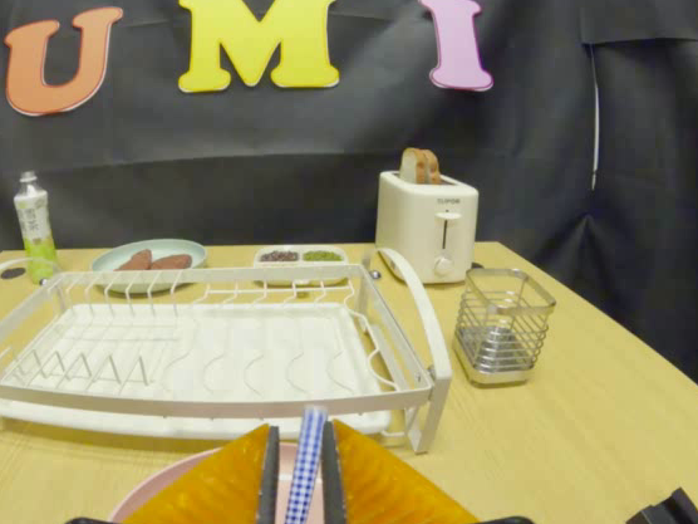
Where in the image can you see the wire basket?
(501, 321)

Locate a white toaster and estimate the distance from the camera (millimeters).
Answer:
(426,221), 571 millimeters

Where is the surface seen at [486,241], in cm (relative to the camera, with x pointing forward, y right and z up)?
(94.9, 33.7, 5.7)

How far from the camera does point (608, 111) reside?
83.8cm

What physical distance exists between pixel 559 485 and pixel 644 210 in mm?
856

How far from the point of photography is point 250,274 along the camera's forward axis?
47.1 centimetres

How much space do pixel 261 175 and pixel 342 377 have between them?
58.5 cm

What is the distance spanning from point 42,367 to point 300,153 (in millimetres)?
667

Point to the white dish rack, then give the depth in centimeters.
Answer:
[192,361], 36.8 centimeters

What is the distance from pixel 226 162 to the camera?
790 mm

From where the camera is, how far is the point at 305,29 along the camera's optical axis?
73.1 cm

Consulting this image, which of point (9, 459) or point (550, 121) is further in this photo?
point (550, 121)

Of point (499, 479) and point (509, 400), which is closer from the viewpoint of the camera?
point (499, 479)

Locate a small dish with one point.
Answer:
(300, 256)

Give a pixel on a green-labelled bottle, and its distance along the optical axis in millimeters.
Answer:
(35, 228), 509 millimeters

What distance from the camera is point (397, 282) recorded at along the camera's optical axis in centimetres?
61.2

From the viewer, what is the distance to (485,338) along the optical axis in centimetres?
36.0

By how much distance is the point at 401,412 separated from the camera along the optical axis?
12.38 inches

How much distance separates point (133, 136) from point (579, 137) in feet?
3.56

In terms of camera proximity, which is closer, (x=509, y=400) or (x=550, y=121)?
(x=509, y=400)

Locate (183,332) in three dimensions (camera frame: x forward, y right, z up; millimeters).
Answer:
(427, -186, -92)

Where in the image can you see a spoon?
[304, 479]

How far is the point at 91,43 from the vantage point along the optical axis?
2.051 ft
